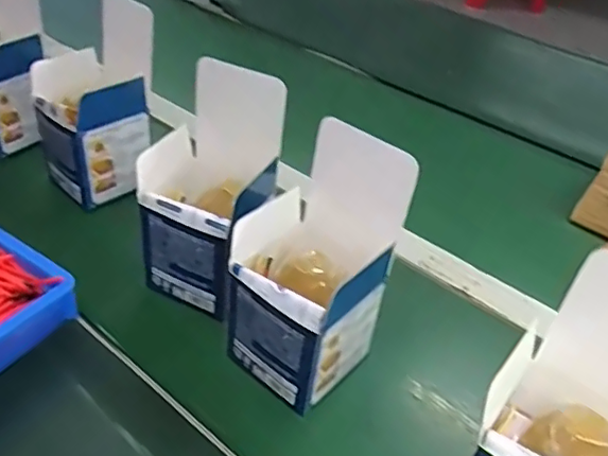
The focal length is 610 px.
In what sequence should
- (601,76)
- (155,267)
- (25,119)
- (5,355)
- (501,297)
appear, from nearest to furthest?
1. (5,355)
2. (155,267)
3. (501,297)
4. (25,119)
5. (601,76)

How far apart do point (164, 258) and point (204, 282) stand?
1.52 inches

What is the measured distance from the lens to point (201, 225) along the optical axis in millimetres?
460

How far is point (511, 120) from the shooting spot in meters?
1.262

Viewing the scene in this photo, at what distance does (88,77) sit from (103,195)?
0.131 meters

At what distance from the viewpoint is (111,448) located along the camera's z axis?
1.450 feet

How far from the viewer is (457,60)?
1.240 metres

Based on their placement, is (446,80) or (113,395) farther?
(446,80)

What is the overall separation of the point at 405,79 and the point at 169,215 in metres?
0.882

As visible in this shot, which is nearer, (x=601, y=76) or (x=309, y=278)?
(x=309, y=278)

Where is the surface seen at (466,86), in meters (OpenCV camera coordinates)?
(0.327, -0.286, 1.263)

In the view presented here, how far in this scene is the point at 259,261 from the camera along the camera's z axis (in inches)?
17.58

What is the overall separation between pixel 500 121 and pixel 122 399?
37.98 inches

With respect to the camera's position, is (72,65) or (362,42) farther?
(362,42)

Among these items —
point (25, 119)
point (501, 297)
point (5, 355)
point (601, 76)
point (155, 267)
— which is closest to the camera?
point (5, 355)

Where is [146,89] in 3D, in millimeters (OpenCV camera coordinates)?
(-152, -134, 585)

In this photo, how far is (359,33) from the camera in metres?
1.191

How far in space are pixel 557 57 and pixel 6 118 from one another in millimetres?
970

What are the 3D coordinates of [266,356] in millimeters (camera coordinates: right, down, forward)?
(-27, 93, 442)

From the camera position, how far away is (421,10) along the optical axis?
1.197 metres

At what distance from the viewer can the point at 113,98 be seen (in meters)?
0.558

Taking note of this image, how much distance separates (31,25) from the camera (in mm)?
711

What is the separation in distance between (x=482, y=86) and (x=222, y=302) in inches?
36.69
